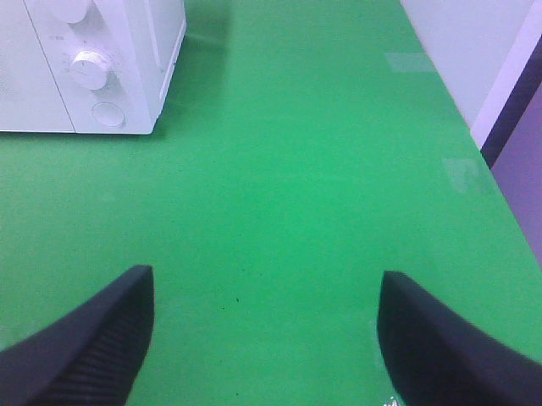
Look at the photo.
The spot at (141, 159) sits 20.1 in from the camera.
Of the spot at (109, 93) and the spot at (427, 334), the one farther from the camera is the spot at (109, 93).
The Euclidean distance from the spot at (497, 238) to the spot at (427, 334) measures 16.1 in.
